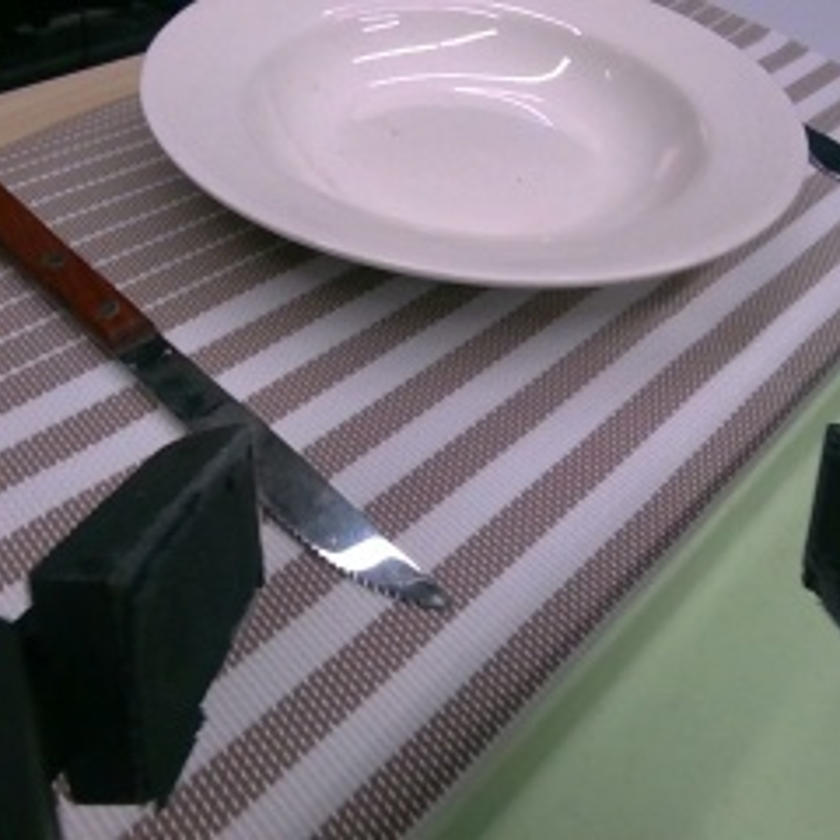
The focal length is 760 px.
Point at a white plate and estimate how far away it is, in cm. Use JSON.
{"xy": [547, 141], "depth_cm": 27.7}
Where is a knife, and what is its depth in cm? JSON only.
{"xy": [306, 505], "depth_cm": 17.4}
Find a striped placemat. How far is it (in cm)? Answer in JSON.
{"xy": [533, 425], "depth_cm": 19.9}
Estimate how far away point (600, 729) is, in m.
0.15
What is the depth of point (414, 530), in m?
0.17
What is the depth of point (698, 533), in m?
0.16
